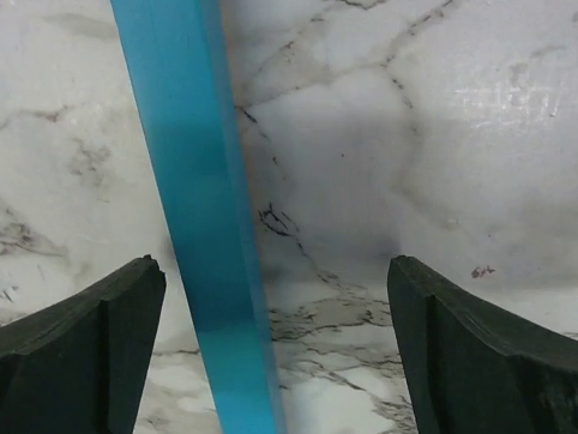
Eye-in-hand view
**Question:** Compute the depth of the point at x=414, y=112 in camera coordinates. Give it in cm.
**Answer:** Depth: 13.0 centimetres.

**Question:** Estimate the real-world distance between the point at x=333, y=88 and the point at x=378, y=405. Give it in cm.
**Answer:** Around 13.0 centimetres, point to point.

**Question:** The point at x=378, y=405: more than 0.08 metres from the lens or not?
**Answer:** Yes

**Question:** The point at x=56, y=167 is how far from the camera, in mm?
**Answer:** 149 millimetres, roughly.

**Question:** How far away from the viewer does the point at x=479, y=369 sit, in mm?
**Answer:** The camera is 78 millimetres from the point at x=479, y=369.

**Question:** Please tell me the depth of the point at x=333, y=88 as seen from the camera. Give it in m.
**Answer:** 0.129 metres or so.

